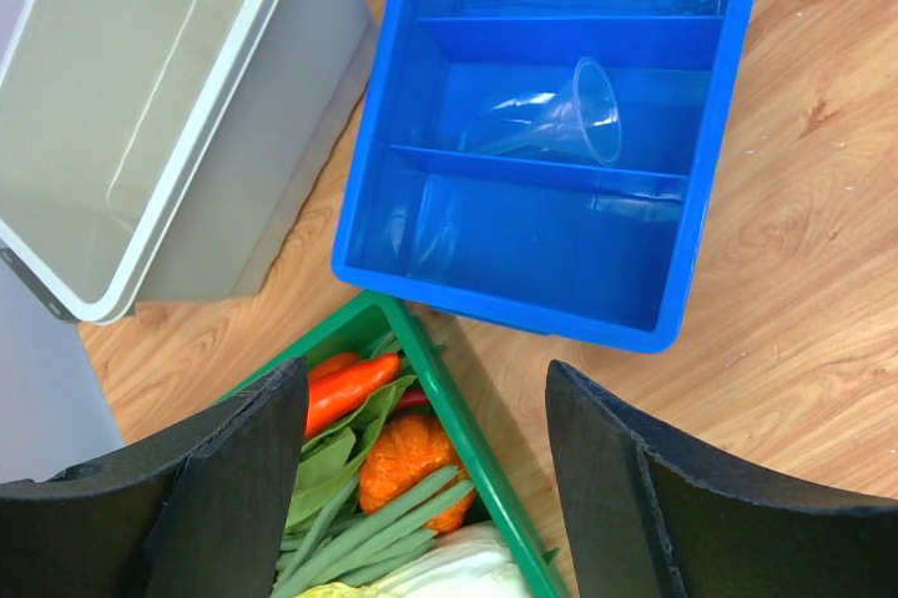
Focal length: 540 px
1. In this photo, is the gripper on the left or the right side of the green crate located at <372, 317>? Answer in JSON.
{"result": "right"}
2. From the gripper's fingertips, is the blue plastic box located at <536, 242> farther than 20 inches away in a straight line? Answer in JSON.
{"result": false}
